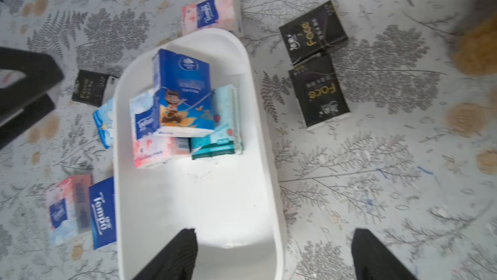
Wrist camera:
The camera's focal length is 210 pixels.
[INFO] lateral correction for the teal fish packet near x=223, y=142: Left
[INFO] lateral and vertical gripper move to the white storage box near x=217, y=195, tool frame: Left 6.8 cm and down 9.7 cm
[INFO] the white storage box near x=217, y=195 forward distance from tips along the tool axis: 12.3 cm
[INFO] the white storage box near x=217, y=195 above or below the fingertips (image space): Above
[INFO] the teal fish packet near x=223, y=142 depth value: 22.6 cm
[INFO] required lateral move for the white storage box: Left
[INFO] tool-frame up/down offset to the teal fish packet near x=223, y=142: Down 3.3 cm
